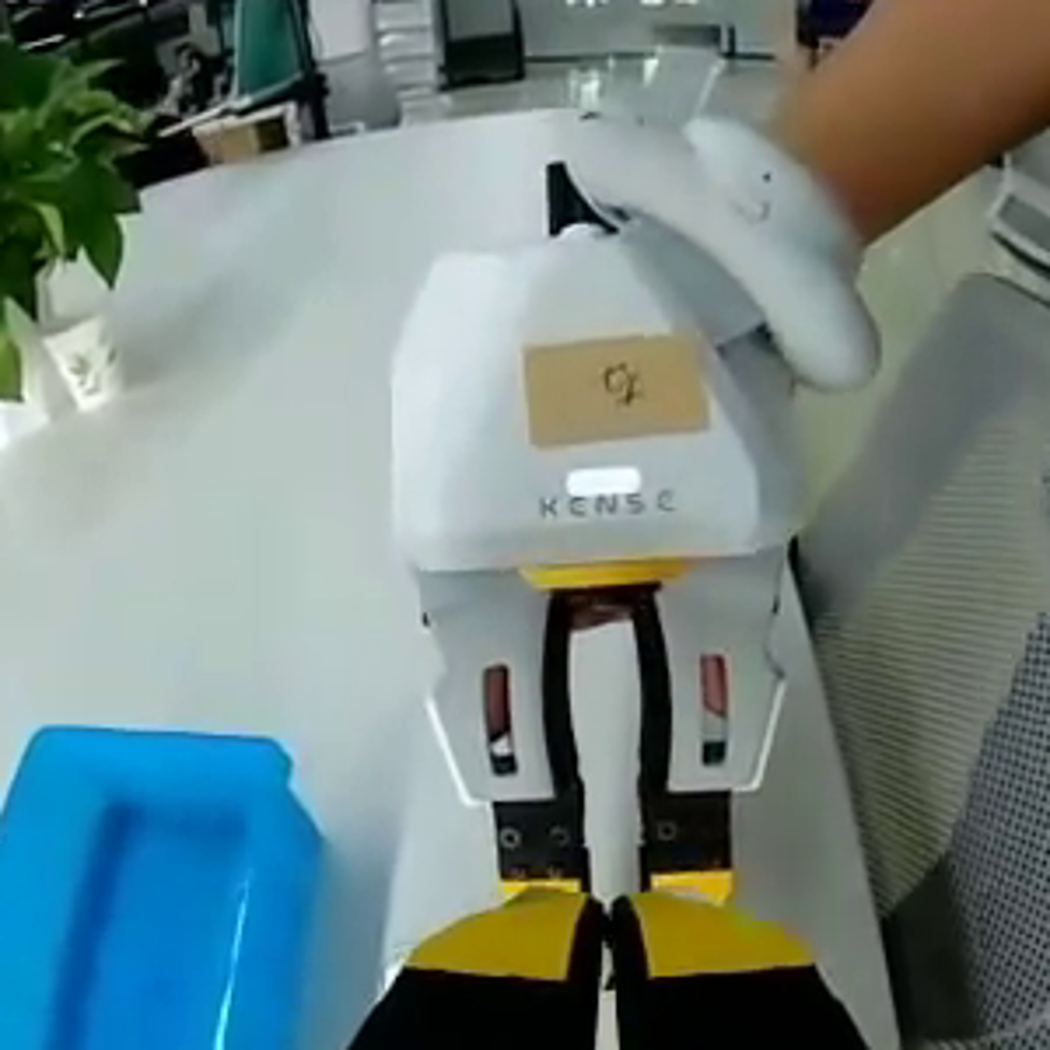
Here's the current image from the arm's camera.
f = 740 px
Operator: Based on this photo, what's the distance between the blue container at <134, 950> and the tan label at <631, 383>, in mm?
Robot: Roughly 269 millimetres.
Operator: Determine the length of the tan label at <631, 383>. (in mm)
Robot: Roughly 24 millimetres.
